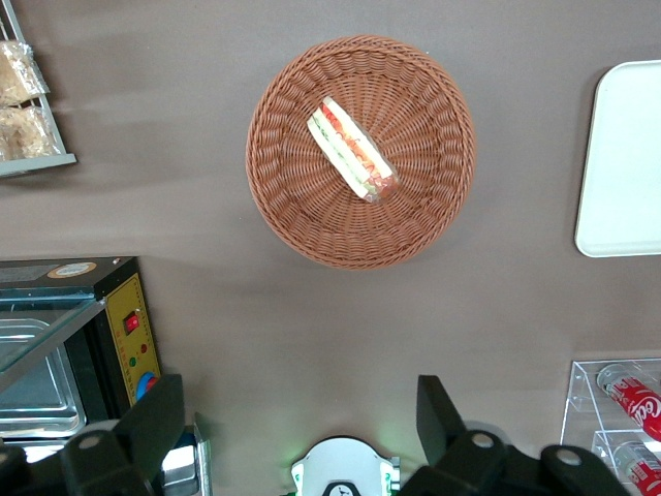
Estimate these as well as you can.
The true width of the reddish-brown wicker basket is 28.9 centimeters.
